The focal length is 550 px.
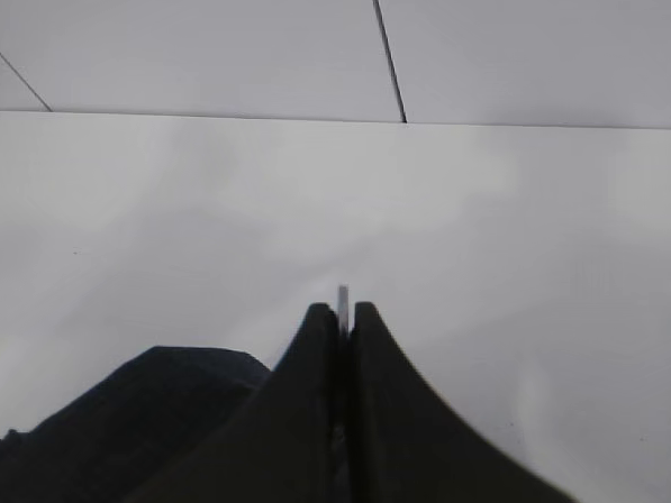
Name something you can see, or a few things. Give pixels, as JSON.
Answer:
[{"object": "bag", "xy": [151, 414]}]

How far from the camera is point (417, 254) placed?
15.22 inches

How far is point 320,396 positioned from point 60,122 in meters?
0.660

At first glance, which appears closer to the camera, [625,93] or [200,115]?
[625,93]

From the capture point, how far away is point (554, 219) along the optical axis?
36.9 centimetres

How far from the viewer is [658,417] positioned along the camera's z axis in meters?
0.281

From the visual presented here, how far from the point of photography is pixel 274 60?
469 millimetres

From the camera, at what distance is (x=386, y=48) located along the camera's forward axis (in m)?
0.420

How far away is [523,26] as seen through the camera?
1.190 ft

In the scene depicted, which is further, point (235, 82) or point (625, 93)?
point (235, 82)

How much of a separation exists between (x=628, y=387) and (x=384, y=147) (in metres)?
0.257

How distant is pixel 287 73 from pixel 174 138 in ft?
0.486

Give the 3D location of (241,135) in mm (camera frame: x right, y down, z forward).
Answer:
(-91, -112, 527)

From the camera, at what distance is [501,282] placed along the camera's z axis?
1.157 ft

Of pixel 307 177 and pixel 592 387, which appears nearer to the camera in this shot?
pixel 592 387

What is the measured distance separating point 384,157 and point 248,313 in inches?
6.63

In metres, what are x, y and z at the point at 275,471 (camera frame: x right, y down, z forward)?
(-0.007, 0.025, 0.066)

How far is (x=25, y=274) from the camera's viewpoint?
19.80 inches
